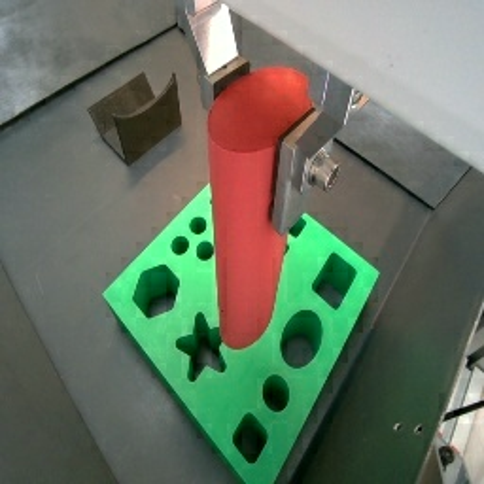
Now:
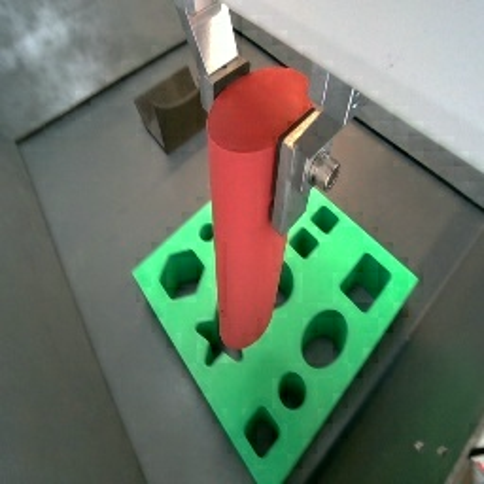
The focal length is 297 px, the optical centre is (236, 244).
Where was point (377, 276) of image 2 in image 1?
[346, 275]
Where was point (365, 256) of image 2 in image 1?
[333, 255]
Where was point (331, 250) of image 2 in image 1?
[301, 252]
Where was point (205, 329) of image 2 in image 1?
[185, 344]
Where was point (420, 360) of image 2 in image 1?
[387, 347]
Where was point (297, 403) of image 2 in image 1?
[281, 405]
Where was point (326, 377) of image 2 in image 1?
[306, 375]
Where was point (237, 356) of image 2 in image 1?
[219, 367]
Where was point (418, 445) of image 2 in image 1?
[396, 425]
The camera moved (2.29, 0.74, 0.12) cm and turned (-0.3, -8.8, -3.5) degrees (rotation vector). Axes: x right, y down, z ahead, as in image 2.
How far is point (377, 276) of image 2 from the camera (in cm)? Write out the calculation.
Match in image 1: (346, 275)
Lens distortion: small, but non-square pixels can throw off triangulation
Depth by eye ≈ 34.3 cm
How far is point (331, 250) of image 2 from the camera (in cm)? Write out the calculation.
Match in image 1: (301, 252)
Lens distortion: small
With the camera's turn undone = (301, 252) rotated by (0.3, 8.8, 3.5) degrees = (350, 256)
Disparity in x = 350 − 331 = 19 px
Pixels from centre = 350 − 236 = 114 px
Depth = (focal length × move right − pixels from centre × move ahead) / disparity = (297 × 2.29 − 114 × 0.12) / 19 = (680.13 − 13.68) / 19 = 666.45 / 19 = 35.1 cm
